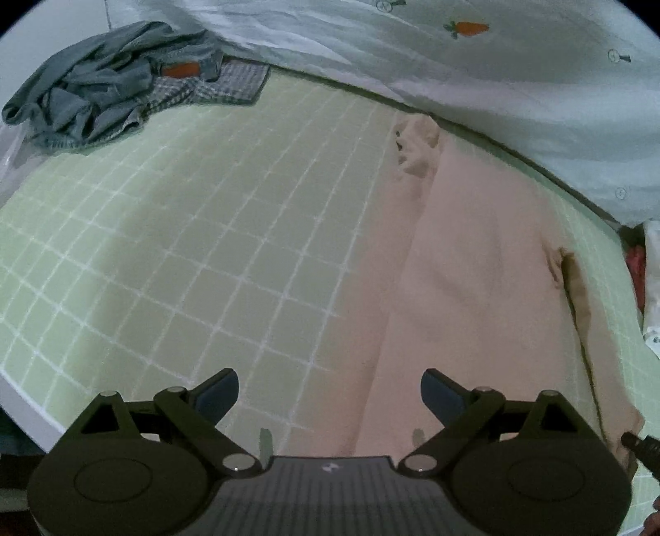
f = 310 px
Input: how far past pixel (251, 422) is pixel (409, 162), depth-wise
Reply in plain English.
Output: Something like 15 cm.
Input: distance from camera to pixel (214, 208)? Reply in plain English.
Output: Its depth is about 28 cm.
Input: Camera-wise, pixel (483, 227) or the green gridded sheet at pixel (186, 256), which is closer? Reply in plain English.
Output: The green gridded sheet at pixel (186, 256), it seems.
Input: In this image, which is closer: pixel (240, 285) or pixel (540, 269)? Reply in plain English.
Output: Pixel (240, 285) is nearer.
